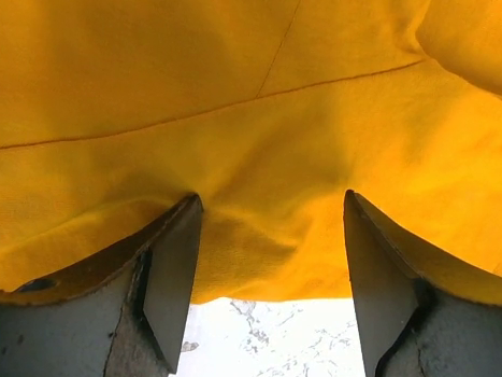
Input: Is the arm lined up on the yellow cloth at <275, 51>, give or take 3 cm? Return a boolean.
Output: false
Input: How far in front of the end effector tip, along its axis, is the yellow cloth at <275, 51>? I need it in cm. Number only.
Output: 2.2
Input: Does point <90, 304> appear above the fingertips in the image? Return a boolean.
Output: false
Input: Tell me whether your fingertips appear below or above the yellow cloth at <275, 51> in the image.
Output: below
